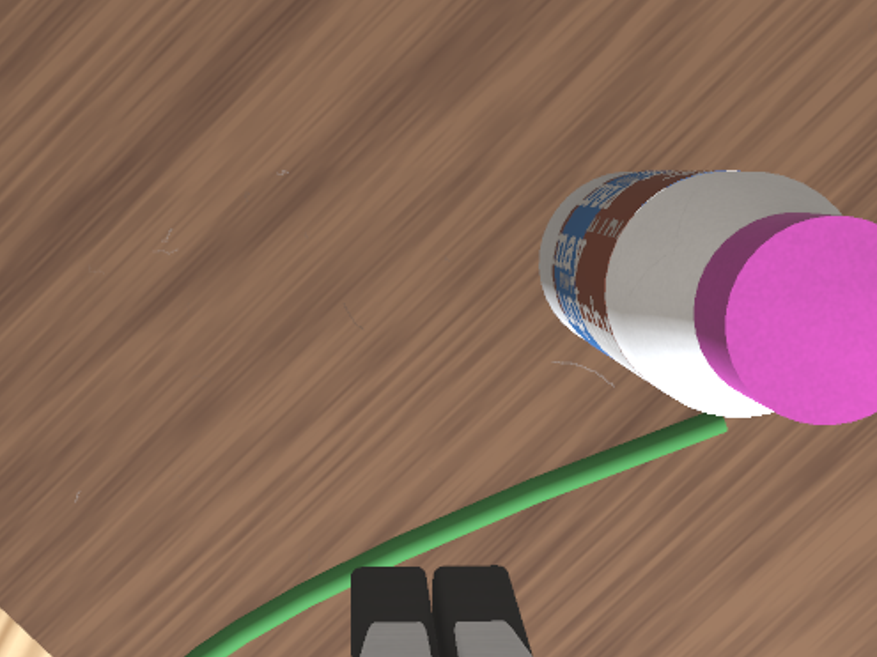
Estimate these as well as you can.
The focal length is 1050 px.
To touch the bottle, the robot must shift its gripper 1.8 inches to the right, 1.0 inches up and 1.5 inches forward.
The lateral shift required before the jaws line up with the point at (636, 434) is 2.5 inches to the right.
The lateral and vertical move bringing the gripper in line with the point at (227, 84) is 1.4 inches to the left and 1.7 inches up.
